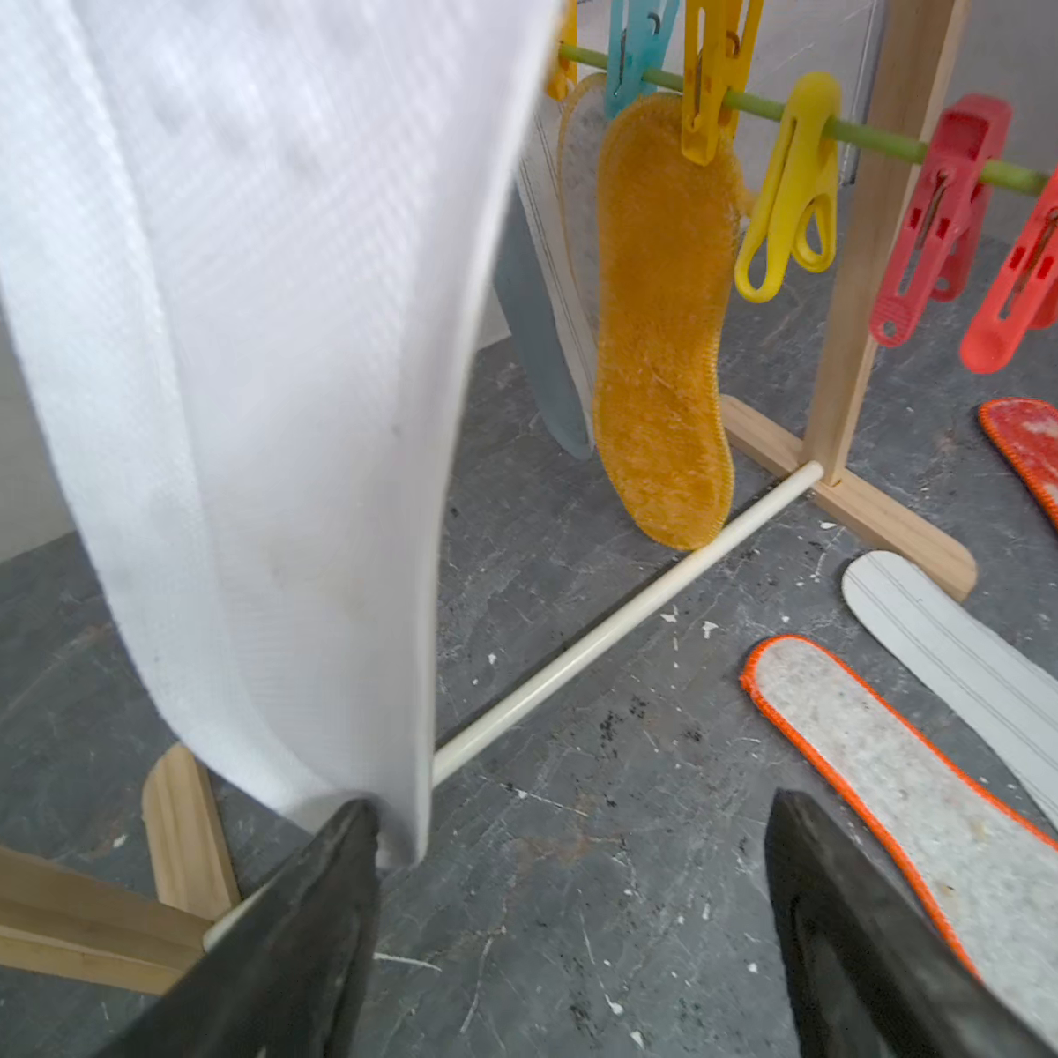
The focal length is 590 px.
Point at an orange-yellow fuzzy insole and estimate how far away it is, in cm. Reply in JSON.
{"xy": [673, 204], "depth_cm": 21.6}
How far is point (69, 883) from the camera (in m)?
0.209
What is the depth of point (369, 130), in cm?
4.9
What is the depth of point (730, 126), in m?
0.196
